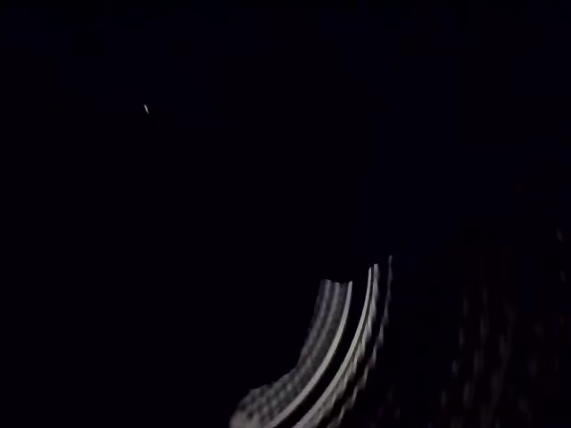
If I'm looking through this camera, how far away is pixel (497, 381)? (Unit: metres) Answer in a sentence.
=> The z-distance from the camera to pixel (497, 381) is 0.048 metres.
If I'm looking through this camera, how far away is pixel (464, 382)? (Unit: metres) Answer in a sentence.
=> The z-distance from the camera to pixel (464, 382) is 0.053 metres.
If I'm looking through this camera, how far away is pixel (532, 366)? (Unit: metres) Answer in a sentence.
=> The z-distance from the camera to pixel (532, 366) is 0.043 metres.
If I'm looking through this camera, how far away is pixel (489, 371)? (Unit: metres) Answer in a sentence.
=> The z-distance from the camera to pixel (489, 371) is 0.052 metres.
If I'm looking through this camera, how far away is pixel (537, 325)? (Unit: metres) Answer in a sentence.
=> The z-distance from the camera to pixel (537, 325) is 0.046 metres.
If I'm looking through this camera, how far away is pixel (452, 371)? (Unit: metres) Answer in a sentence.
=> The z-distance from the camera to pixel (452, 371) is 0.056 metres.
